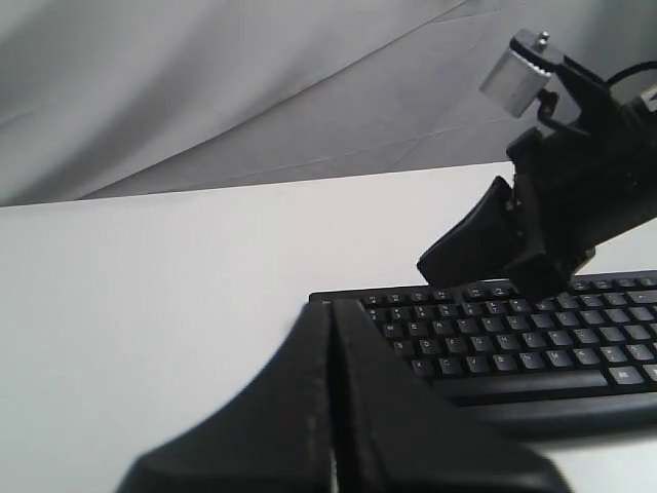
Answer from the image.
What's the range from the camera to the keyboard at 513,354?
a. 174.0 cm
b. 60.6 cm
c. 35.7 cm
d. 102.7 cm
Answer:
c
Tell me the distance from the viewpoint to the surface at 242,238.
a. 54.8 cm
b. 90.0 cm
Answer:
a
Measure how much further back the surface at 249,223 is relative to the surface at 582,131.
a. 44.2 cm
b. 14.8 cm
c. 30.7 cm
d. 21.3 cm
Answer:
c
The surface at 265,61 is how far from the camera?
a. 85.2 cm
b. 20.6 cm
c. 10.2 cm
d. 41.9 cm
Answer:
a
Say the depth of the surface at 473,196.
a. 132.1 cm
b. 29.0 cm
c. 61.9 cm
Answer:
c
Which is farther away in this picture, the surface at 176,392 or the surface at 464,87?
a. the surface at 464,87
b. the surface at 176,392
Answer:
a
